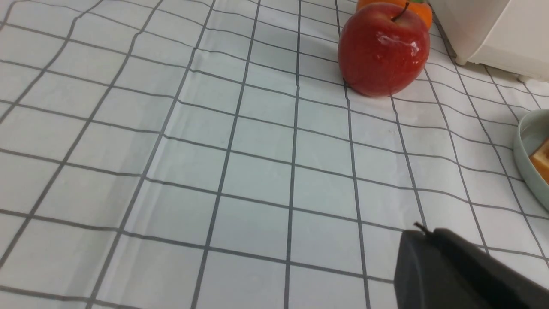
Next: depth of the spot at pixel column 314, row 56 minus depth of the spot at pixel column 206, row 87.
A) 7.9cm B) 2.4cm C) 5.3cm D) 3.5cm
A
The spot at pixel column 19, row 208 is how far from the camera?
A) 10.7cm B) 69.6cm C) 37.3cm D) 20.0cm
D
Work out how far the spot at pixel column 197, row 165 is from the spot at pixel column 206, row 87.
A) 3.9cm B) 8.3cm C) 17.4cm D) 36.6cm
B
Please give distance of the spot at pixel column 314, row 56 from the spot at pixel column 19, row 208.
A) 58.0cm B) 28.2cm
B
